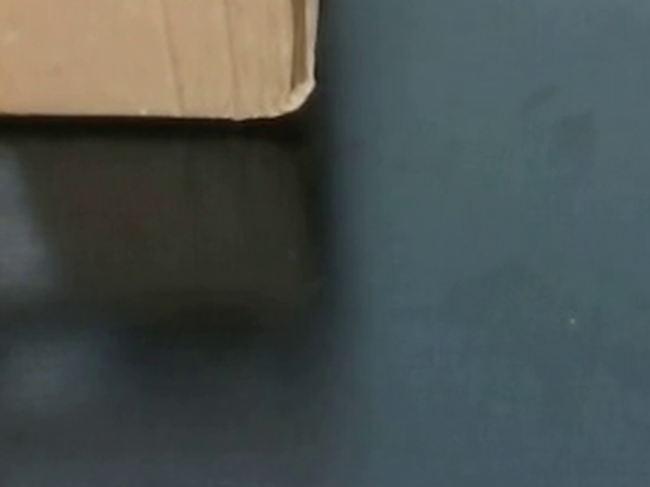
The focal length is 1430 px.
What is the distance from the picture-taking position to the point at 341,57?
17.70 inches

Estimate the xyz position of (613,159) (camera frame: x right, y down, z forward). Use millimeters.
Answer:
(83, -24, 405)

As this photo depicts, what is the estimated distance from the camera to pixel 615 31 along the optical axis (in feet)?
1.486

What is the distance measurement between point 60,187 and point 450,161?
110 mm

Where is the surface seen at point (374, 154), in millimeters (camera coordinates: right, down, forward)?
(14, -26, 413)

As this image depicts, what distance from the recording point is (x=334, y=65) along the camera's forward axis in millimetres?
446

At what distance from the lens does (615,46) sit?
1.468ft

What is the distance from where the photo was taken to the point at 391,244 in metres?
0.384

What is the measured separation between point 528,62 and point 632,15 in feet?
0.144

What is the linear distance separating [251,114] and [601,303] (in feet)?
0.415

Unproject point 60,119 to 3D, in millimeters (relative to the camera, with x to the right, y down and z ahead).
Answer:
(-80, -38, 442)

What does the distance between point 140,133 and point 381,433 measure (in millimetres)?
137

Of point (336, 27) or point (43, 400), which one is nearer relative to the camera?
point (43, 400)

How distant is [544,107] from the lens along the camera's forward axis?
425mm

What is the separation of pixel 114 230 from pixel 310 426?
91 mm

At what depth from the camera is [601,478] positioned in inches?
12.52

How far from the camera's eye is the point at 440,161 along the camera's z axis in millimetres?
409

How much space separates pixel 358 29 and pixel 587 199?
0.108 metres

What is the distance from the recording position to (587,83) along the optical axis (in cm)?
43.4
